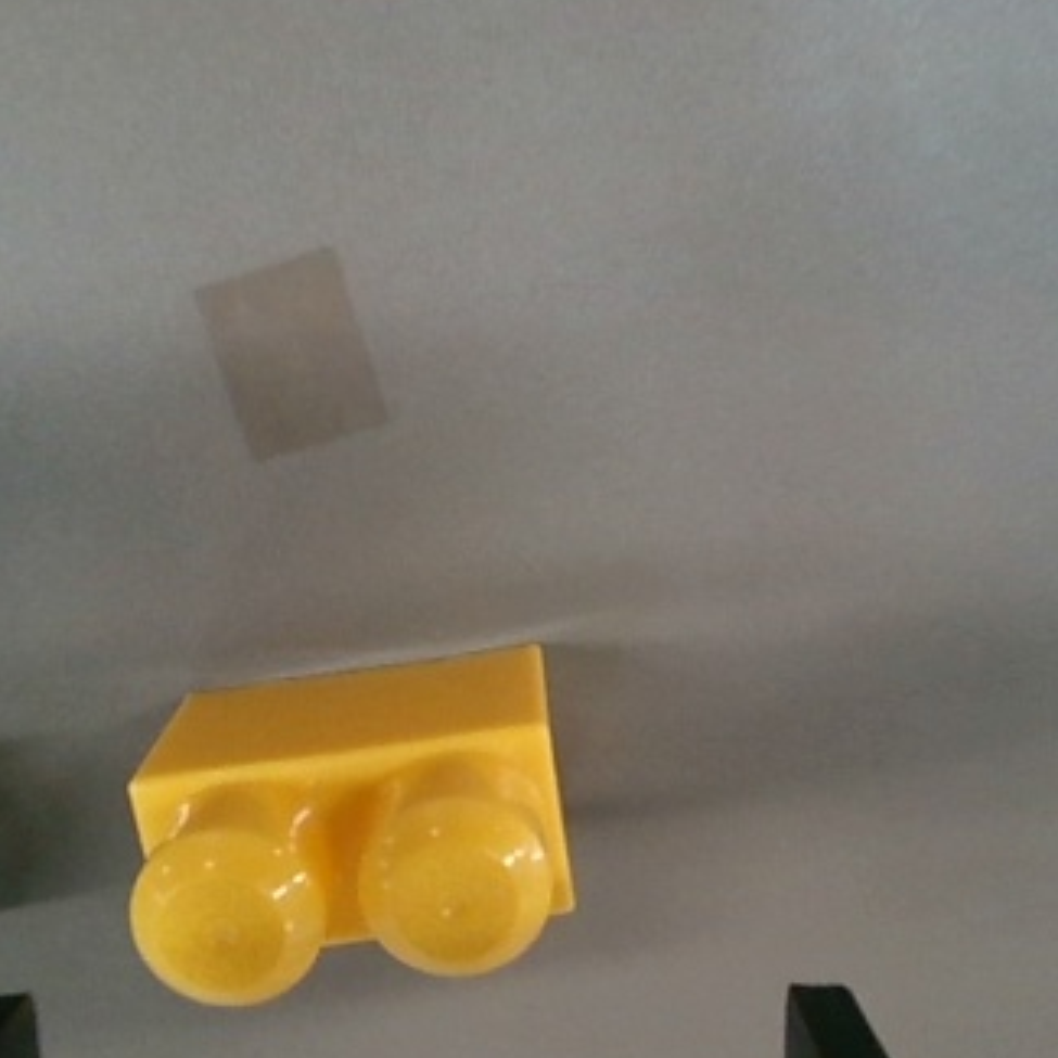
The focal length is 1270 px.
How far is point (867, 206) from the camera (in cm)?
20.2
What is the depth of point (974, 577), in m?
0.216
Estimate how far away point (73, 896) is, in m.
0.225
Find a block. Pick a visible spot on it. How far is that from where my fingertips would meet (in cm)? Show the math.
Where the fingertips would meet: at (419, 1015), depth ≈ 16.4 cm
Block: at (317, 815), depth ≈ 18.4 cm
Ahead = object depth − fingertip depth = 18.4 − 16.4 = 2.0 cm
Right of the fingertips ≈ -1.6 cm
Down from the fingertips ≈ -2.2 cm
Total distance = √(ahead² + right² + down²) = √(2.0² + (-1.6)² + (-2.2)²) = 3.4 cm
